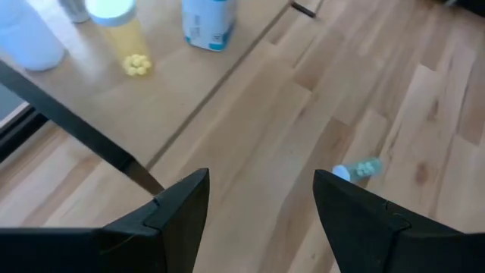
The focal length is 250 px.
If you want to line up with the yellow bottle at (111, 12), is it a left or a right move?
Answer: Left
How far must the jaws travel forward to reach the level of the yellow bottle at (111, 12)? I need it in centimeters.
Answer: ~6 centimeters
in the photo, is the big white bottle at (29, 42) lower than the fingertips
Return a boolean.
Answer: False
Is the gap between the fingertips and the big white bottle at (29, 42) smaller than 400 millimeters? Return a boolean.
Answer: True
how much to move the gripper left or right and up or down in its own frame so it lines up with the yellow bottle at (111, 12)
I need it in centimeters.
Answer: Left by 9 centimeters, up by 8 centimeters
